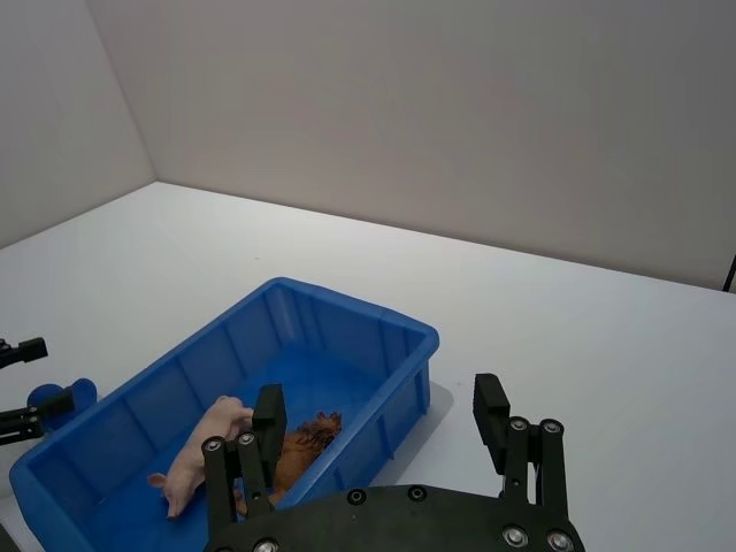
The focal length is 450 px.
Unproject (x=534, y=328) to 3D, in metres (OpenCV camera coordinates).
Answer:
(0.156, 0.048, 0.419)

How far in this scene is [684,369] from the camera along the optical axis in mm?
353

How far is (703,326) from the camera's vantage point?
388 mm

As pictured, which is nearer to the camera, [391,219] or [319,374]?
[319,374]

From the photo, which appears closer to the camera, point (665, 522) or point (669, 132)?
point (665, 522)

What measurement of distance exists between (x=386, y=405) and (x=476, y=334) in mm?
169

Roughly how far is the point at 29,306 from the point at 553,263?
0.659 meters

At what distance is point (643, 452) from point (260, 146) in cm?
61.8

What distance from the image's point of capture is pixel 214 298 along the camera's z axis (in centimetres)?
54.3

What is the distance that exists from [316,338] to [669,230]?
34.9 cm

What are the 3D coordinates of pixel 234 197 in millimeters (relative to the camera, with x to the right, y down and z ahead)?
(-229, -138, 787)

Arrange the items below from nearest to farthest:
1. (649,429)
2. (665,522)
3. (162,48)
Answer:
(665,522)
(649,429)
(162,48)

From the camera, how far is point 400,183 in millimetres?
583

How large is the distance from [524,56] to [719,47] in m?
0.148

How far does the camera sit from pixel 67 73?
75.2cm

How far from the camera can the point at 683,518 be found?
266 mm

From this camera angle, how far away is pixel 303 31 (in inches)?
21.50

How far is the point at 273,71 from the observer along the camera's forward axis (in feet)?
1.979

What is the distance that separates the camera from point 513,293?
46.4 centimetres

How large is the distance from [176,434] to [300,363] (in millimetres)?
117

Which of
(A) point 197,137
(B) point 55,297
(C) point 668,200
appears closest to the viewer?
(C) point 668,200

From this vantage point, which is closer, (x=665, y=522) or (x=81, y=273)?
(x=665, y=522)

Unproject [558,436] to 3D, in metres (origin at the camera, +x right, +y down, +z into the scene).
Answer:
(0.062, 0.052, 0.146)
